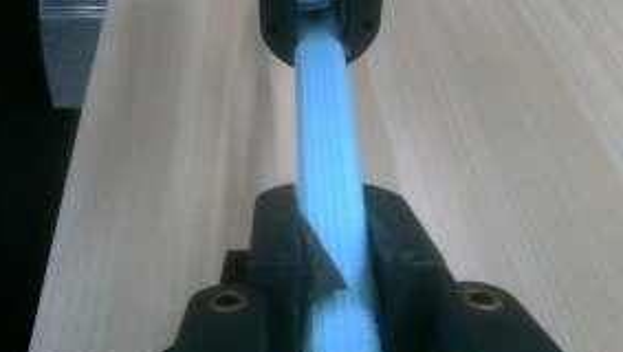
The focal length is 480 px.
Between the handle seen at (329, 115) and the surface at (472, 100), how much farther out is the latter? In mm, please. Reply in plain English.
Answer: The surface at (472, 100) is farther by 93 mm.
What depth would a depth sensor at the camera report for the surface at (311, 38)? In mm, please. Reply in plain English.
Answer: Maybe 119 mm.
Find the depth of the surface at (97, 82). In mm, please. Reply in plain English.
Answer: The depth is 181 mm.
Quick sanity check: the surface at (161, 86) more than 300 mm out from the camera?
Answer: No
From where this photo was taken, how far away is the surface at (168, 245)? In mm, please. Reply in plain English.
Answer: Approximately 144 mm.
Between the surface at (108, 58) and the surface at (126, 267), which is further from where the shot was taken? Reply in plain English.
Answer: Probably the surface at (108, 58).
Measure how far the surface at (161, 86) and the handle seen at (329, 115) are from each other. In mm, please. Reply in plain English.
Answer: Estimated: 104 mm.
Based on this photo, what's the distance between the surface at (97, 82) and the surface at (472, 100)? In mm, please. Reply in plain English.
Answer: Around 147 mm, point to point.
